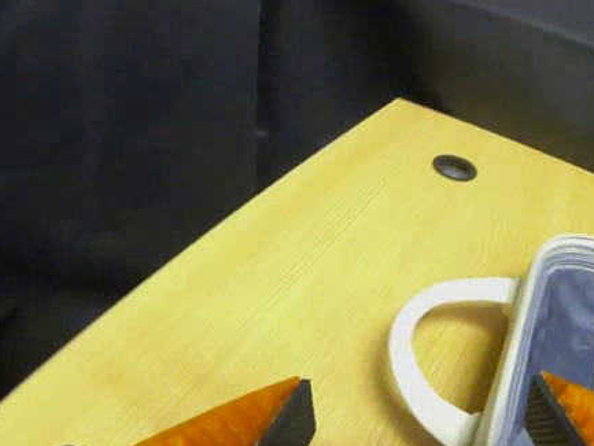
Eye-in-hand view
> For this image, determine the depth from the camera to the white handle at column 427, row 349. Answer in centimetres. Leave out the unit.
25.8
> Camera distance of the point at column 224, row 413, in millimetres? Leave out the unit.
124
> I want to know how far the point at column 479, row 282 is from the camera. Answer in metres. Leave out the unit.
0.259
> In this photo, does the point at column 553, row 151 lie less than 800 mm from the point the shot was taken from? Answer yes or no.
yes
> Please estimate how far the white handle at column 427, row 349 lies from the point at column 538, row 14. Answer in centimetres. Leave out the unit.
45.8
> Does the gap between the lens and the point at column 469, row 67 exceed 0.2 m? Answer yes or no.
yes
